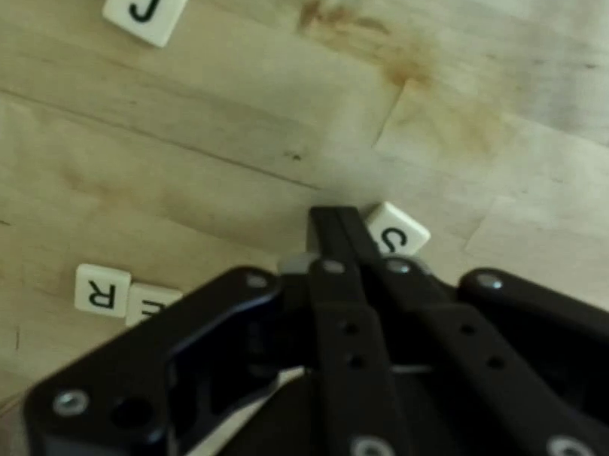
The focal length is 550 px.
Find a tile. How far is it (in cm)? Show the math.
Position in the image: (401, 229)
Edge pixels: (364, 212), (419, 251)
Size in the image = √((419 − 364)² + (251 − 212)²) = 67 px
Physical size ≈ 2.3 cm
Distance = focal length × physical size ÷ size in the image = 550 × 2.3 ÷ 67 = 18.9 cm
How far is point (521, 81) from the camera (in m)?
0.150
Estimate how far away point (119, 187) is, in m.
0.177
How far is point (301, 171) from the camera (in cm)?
16.9
